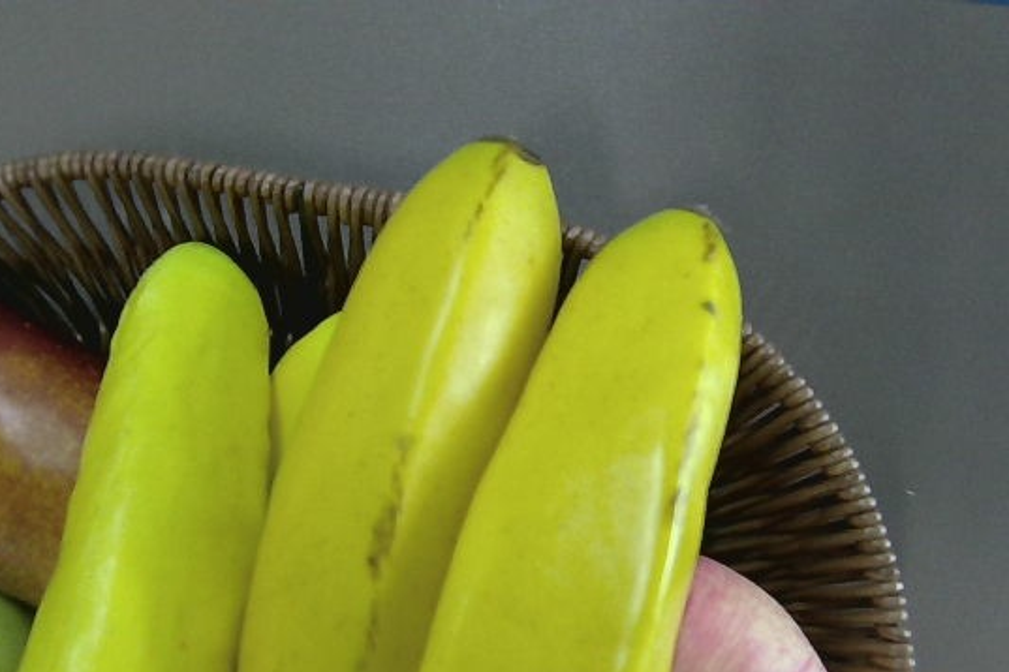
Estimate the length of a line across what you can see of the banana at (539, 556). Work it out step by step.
Physical size ~ 3.7 cm
Edges: (459, 539), (687, 589)
Size in pixels = sqrt((687 - 459)**2 + (589 - 539)**2) = 233 px
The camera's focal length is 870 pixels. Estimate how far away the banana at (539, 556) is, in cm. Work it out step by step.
Depth = focal length * physical size / size in pixels = 870 * 3.7 / 233 = 13.8 cm
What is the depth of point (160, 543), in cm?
16.4
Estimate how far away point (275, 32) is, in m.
0.26
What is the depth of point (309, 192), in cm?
21.2
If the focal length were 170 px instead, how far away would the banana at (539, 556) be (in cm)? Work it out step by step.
Depth = focal length * physical size / size in pixels = 170 * 3.7 / 233 = 2.7 cm
